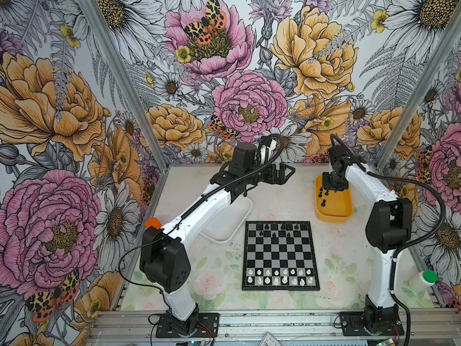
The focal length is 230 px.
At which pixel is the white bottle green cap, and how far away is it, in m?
(422, 281), 0.766 m
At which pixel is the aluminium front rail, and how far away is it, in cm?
(291, 327), 76.0 cm
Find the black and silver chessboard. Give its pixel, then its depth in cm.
(278, 255), 89.4 cm
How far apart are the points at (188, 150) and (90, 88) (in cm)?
52.0
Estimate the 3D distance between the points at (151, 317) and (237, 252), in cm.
35.6
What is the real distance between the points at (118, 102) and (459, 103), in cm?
126.5
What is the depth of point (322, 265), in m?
0.89
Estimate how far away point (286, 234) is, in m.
0.95
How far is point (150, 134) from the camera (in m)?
1.10
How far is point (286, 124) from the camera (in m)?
1.10
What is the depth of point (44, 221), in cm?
58.8
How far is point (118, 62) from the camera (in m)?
0.85
